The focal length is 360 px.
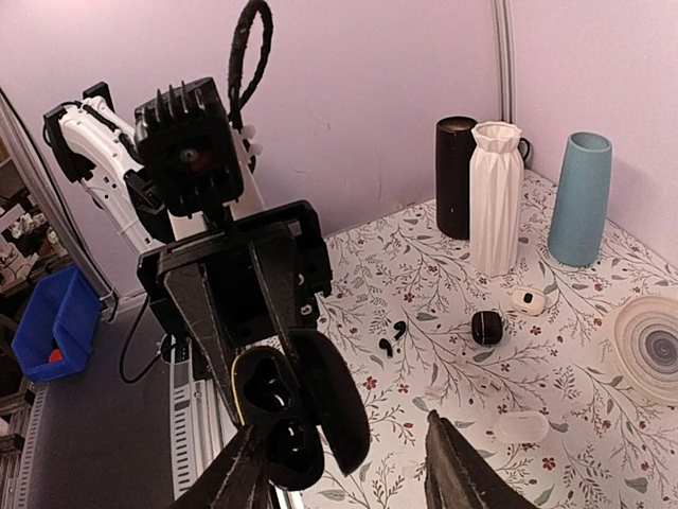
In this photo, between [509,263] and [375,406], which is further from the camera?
[509,263]

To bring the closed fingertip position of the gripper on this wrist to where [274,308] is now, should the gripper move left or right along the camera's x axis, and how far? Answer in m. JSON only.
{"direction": "left", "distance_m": 0.028}

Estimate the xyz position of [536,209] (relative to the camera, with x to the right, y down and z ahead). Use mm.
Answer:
(405, -89, 670)

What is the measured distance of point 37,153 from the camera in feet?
1.647

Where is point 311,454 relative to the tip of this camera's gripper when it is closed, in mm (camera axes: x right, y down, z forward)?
(-11, 14, 13)

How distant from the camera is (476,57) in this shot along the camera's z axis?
0.688m

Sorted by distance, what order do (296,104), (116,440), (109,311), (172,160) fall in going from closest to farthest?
(172,160) → (116,440) → (296,104) → (109,311)

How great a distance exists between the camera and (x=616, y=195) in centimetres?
55.6

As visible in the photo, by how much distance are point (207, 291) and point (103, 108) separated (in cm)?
35.3

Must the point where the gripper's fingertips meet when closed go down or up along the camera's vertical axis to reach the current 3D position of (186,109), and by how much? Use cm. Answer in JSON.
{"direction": "up", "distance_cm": 10.2}

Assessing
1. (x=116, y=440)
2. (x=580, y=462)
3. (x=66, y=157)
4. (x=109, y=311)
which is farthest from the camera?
(x=109, y=311)

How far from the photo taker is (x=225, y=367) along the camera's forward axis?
0.431 feet

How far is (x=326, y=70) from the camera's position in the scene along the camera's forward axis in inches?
24.49

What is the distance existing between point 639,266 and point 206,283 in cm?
67.3

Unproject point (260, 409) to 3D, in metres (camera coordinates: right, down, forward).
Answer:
(-0.027, 0.053, 0.111)

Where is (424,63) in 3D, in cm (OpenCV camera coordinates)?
(17.3, -39.2, 66.6)

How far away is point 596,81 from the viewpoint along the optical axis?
0.497 m

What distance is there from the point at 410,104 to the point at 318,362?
710mm

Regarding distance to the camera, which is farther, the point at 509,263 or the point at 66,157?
the point at 509,263

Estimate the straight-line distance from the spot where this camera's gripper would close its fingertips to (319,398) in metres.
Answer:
0.017

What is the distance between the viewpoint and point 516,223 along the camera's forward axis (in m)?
0.499

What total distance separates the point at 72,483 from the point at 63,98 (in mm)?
657

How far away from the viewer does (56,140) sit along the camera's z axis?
0.333 m

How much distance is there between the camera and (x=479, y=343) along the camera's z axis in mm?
470

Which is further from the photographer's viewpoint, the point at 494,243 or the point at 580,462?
the point at 494,243

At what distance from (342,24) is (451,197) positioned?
37.7 centimetres

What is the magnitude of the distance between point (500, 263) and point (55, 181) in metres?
0.831
